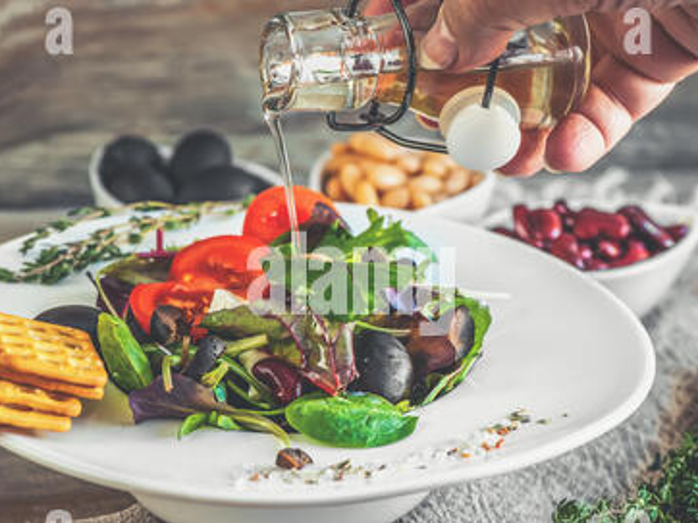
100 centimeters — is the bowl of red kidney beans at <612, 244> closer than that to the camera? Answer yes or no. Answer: yes
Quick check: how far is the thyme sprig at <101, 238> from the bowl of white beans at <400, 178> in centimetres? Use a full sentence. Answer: The estimated distance from the bowl of white beans at <400, 178> to the thyme sprig at <101, 238> is 16.2 centimeters.
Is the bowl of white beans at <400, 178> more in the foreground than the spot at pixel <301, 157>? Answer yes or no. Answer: yes
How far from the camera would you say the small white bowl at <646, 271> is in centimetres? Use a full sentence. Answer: The distance between the camera and the small white bowl at <646, 271> comes out to 60.3 centimeters.
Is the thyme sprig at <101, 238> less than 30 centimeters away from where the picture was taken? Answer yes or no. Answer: no
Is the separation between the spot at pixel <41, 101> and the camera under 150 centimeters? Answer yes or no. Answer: yes
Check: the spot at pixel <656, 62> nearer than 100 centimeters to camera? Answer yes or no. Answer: yes
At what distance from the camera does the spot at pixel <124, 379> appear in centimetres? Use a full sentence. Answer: Seen from the camera, the spot at pixel <124, 379> lies at a depth of 47.6 centimeters.
